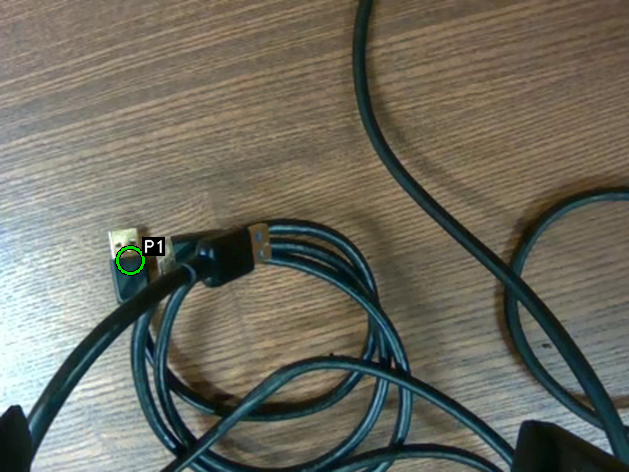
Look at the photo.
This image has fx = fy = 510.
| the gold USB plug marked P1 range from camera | 21.7 cm |
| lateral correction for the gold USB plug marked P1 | left 6.4 cm |
